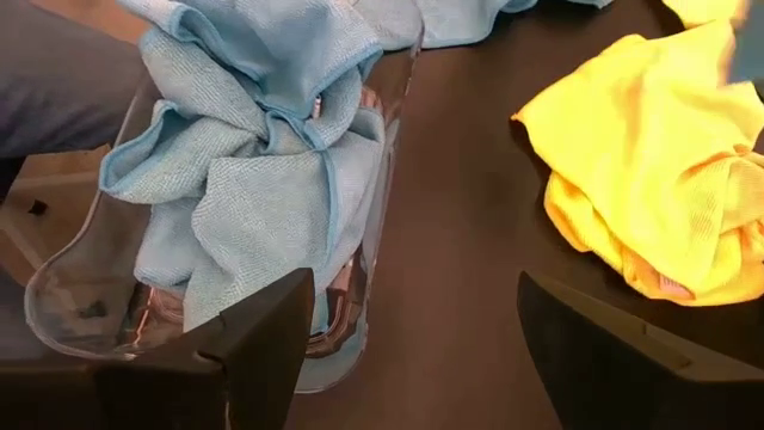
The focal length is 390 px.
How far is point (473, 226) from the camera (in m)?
0.34
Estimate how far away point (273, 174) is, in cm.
21.0
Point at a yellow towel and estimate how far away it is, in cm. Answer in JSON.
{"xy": [642, 133], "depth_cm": 32.5}
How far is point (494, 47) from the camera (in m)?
0.39
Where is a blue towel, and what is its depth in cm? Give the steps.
Pixel: (251, 172)
Opposite edges: (102, 164), (379, 164)
Size in the image = 379 - 102 = 277 px
Actual size ~ 14.8 cm
Distance from the camera = focal length * actual size / size in the image = 390 * 14.8 / 277 = 20.8 cm
